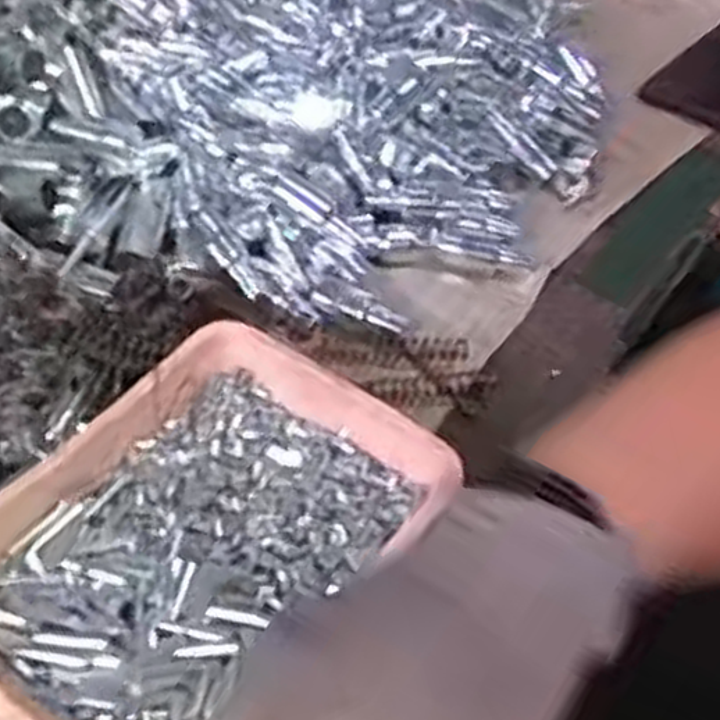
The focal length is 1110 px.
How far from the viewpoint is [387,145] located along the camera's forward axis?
0.634m

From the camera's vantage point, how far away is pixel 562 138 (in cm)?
68.7

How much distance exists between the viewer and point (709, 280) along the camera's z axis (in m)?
0.968

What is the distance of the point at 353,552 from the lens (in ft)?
1.500

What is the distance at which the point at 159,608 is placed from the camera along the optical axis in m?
0.430

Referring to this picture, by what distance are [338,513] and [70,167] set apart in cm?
27.1

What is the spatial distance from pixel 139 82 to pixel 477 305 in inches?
9.61

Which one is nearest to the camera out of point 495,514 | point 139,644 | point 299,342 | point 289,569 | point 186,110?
point 495,514

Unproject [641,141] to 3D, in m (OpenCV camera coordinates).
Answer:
(0.182, -0.142, 0.728)

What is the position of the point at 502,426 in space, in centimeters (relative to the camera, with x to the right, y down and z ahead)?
(6.9, 3.2, 53.7)

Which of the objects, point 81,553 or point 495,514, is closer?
point 495,514

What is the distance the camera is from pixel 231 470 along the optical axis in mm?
491

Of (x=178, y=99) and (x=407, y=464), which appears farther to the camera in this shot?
(x=178, y=99)

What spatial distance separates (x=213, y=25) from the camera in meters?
0.679

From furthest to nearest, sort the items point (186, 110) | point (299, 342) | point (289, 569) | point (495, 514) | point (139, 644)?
point (186, 110) → point (299, 342) → point (289, 569) → point (139, 644) → point (495, 514)

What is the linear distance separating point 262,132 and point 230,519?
24.6 cm

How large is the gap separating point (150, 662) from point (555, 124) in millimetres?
433

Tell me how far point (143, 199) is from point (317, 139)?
0.103 meters

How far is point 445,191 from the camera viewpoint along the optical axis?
0.630 metres

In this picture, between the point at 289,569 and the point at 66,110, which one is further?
the point at 66,110

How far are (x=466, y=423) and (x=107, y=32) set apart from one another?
12.69 inches

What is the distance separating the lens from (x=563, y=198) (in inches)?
26.23

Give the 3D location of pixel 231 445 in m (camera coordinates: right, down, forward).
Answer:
(-0.058, 0.039, 0.499)
